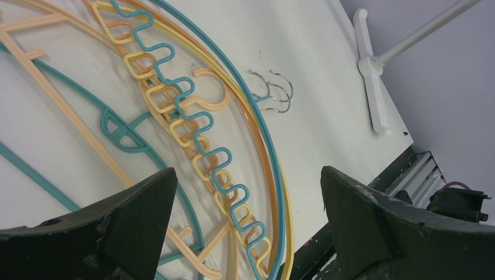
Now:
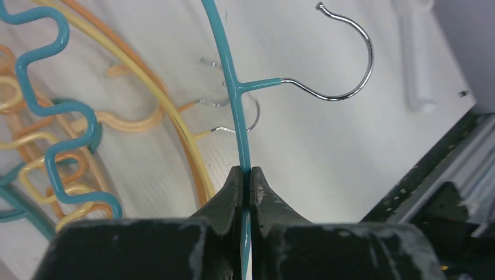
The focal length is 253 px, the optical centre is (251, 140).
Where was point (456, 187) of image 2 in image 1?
[408, 195]
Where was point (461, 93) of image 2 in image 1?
[404, 133]
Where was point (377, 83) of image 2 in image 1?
[352, 113]
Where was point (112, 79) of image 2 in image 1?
[197, 76]
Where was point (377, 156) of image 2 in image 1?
[355, 161]
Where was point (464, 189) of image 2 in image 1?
[414, 197]
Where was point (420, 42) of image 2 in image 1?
[376, 92]
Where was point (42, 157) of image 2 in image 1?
[164, 109]
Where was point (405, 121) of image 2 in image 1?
[371, 142]
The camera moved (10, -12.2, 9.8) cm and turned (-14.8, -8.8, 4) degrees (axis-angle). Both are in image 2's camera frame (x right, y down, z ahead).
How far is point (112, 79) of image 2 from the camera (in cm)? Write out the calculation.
Same point in image 1: (197, 76)
Lens distortion: small
Without the rotation = (197, 76) rotated by (14.8, 8.8, -4) degrees = (226, 5)
Shift in x = 226 - 112 = 114 px
Pixels from centre = 226 - 251 = -25 px
Depth = (focal length * move right - pixels from centre * move ahead) / shift = (253 * 10 - (-25) * 9.8) / 114 = (2530 - (-245)) / 114 = 2775 / 114 = 24.3 cm
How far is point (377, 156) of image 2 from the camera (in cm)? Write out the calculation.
Same point in image 1: (355, 161)
Lens distortion: small
Without the rotation = (355, 161) rotated by (14.8, 8.8, -4) degrees = (405, 84)
Shift in y = 84 - 156 = -72 px
Pixels from centre = 84 - 140 = -56 px
Depth = (focal length * move down - pixels from centre * move ahead) / shift = (253 * (-12.2) - (-56) * 9.8) / (-72) = (-3086.6 - (-548.8)) / (-72) = -2537.8 / (-72) = 35.2 cm
